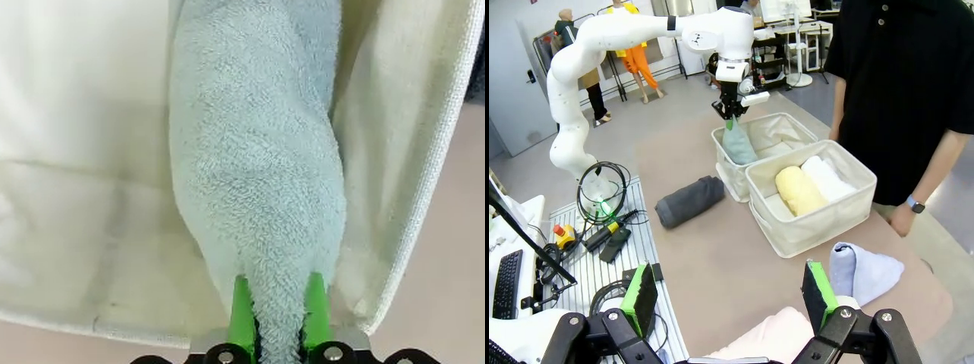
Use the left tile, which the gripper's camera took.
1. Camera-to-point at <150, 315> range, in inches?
8.4
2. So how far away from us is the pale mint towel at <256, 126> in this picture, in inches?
6.3
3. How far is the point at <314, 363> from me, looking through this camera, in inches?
4.1
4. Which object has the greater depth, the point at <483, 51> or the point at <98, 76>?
point at <98, 76>
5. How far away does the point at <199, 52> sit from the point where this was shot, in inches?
7.0
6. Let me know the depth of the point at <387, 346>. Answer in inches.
16.6
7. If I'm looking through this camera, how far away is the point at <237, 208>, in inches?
5.9
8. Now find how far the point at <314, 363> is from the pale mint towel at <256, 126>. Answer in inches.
3.4
